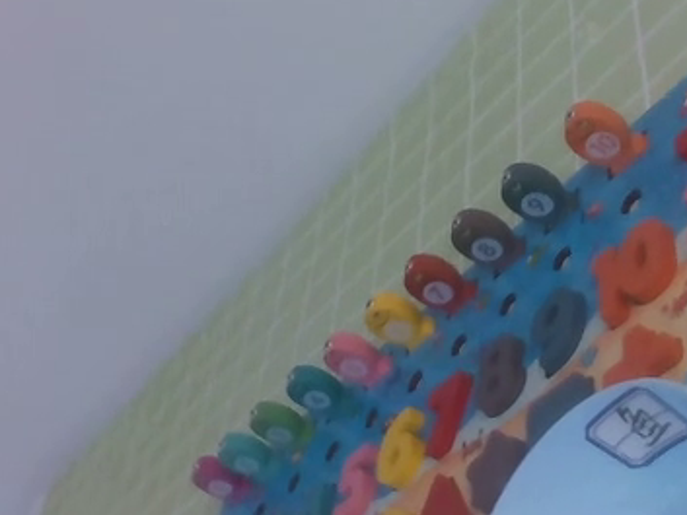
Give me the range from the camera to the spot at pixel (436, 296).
roughly 61.0 centimetres
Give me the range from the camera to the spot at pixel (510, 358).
roughly 52.6 centimetres
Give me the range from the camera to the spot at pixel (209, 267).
roughly 103.5 centimetres
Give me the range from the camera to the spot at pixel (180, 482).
roughly 90.1 centimetres
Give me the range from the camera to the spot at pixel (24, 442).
roughly 122.8 centimetres
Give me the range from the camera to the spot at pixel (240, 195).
roughly 97.6 centimetres
